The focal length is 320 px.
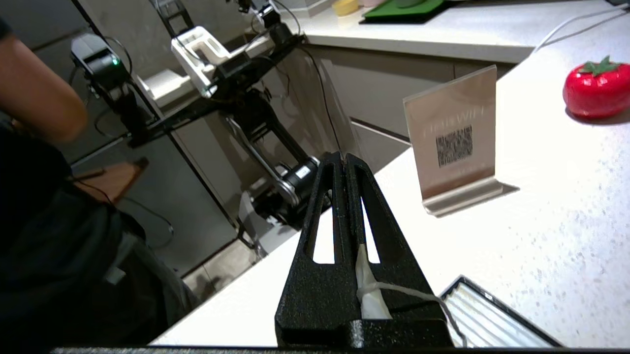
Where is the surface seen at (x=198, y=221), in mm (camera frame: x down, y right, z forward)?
(197, -581, 1596)

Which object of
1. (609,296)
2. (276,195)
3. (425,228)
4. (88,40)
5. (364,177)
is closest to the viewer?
(364,177)

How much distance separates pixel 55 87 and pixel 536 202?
665mm

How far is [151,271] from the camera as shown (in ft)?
1.853

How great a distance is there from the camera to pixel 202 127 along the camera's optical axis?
4.837 ft

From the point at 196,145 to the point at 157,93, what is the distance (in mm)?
271

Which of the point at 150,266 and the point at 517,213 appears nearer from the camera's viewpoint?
the point at 517,213

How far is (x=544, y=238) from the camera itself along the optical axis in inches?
13.11

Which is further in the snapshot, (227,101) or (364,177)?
(227,101)

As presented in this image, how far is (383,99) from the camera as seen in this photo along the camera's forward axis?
115.2 centimetres

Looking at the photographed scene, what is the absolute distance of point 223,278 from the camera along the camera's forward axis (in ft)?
5.050

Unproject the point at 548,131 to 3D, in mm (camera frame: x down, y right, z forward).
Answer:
(-71, 327, 446)

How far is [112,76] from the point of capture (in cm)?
77.4

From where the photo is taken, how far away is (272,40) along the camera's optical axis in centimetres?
127.2

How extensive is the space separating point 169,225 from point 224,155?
1.363 feet

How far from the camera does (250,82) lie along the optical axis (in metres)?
1.115

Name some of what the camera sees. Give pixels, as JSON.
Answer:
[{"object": "white tea-bag tag", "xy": [369, 295]}]

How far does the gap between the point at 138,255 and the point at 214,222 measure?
3.711ft
